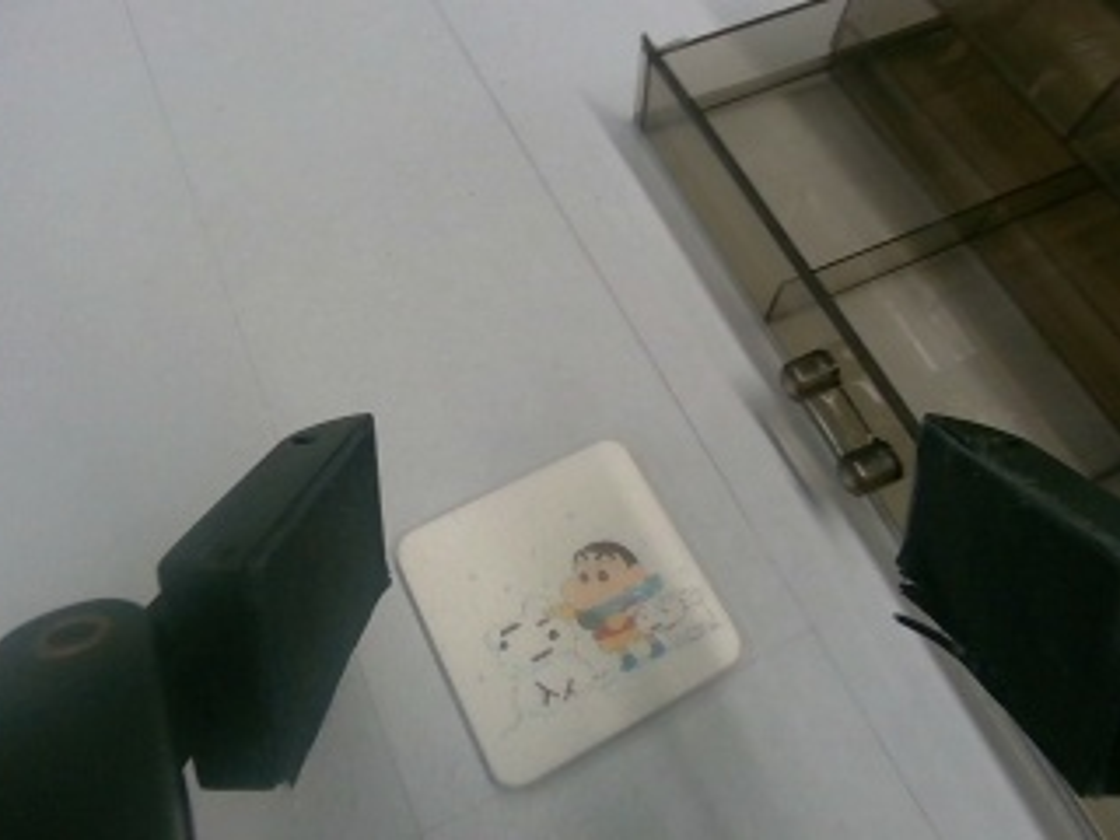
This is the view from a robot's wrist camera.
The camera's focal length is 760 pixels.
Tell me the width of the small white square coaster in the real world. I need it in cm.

About 5.7 cm across.

